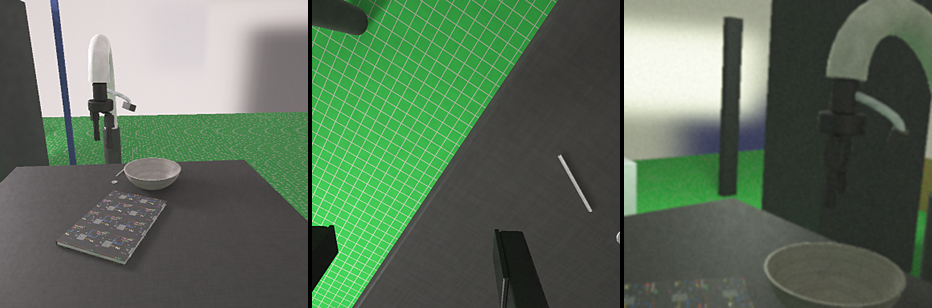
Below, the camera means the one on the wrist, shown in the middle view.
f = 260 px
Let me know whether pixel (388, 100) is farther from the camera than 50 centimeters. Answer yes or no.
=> yes
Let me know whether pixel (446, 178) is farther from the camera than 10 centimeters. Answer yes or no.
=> yes
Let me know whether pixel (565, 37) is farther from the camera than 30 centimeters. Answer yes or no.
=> no
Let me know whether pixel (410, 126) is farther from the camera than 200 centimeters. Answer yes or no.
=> no
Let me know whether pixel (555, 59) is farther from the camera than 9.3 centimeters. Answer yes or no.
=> yes
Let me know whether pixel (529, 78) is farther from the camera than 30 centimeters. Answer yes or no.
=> no
